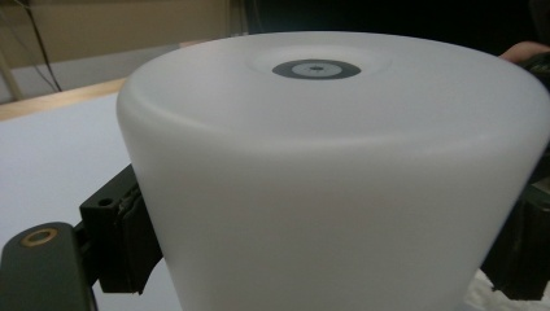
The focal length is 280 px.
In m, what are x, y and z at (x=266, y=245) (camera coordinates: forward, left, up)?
(0.052, 0.002, -0.017)

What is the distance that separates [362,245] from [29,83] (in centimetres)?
165.9

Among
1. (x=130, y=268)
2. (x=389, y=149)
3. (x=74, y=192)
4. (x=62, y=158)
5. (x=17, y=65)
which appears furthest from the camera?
(x=17, y=65)

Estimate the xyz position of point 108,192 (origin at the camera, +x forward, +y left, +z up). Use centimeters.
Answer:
(7.4, 4.4, -1.0)

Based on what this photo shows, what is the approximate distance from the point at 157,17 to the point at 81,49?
39.9cm

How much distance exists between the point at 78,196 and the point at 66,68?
143.3cm

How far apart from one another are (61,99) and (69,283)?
391 millimetres

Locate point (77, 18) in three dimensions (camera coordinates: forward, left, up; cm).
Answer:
(121.6, 86.1, 59.7)

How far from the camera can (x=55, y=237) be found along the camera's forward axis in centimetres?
6.4

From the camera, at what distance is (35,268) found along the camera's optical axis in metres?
0.055

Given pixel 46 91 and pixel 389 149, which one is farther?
pixel 46 91

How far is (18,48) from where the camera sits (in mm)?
1143

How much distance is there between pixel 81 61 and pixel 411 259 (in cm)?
166.9

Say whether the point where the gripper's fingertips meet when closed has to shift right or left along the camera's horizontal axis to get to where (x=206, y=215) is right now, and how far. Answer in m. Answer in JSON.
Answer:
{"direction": "left", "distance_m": 0.023}

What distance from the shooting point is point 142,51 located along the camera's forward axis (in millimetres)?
1513

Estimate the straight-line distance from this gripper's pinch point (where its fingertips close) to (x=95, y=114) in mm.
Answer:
290

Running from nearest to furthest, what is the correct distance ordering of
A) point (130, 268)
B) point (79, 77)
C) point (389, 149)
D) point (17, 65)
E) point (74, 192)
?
point (389, 149), point (130, 268), point (74, 192), point (17, 65), point (79, 77)

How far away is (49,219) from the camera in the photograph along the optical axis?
0.647 ft

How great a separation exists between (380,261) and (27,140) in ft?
1.092

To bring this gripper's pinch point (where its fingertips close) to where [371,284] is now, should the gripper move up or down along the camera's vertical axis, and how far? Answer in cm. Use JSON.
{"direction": "down", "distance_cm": 1.7}

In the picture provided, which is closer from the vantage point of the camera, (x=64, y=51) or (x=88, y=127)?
(x=88, y=127)

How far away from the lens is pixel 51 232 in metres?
0.066

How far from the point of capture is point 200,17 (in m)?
1.608

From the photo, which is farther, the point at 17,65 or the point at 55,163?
the point at 17,65

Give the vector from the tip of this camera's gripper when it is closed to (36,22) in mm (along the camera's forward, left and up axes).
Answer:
(1023, 976, 549)

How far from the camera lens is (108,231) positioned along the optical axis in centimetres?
6.9

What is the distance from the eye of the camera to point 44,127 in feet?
0.927
